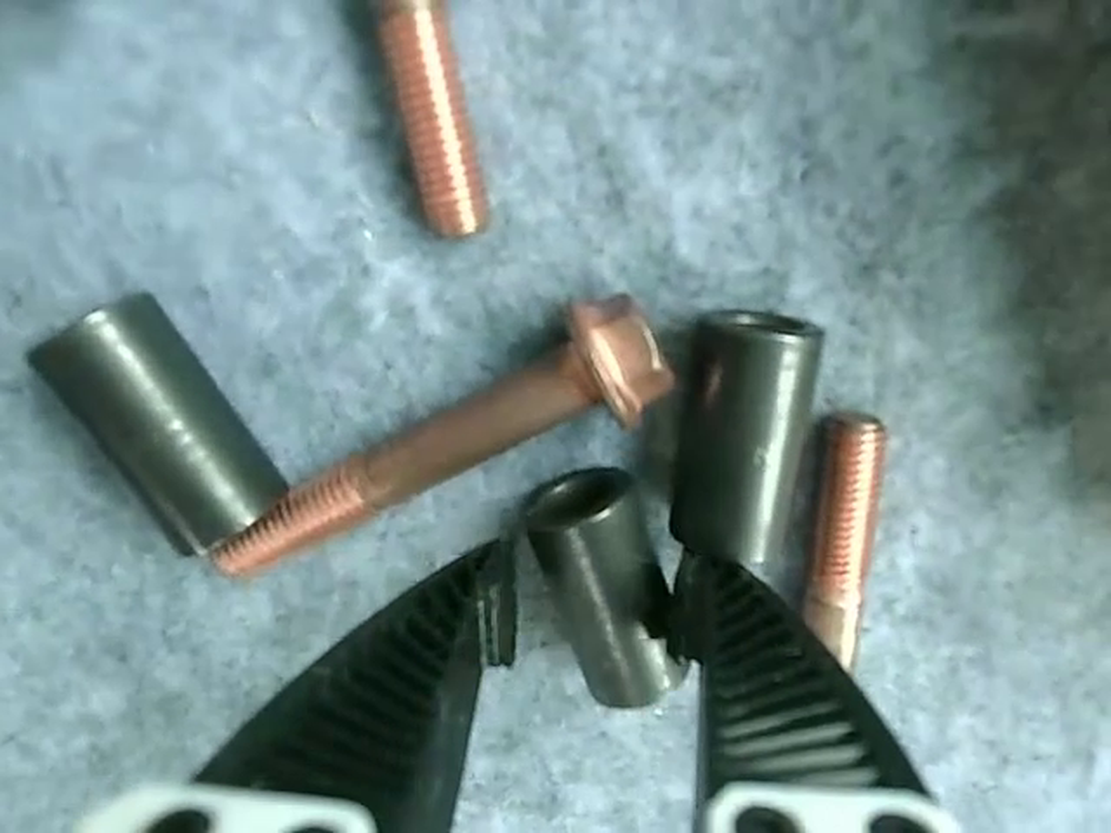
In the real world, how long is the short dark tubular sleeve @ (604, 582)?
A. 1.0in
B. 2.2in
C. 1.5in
C.
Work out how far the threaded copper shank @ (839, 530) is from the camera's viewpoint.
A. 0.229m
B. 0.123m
B.
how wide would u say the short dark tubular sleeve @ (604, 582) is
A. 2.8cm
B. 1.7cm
B.
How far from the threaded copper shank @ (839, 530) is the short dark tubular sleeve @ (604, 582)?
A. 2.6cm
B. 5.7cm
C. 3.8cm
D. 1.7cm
C.
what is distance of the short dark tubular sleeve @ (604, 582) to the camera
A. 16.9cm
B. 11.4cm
B.
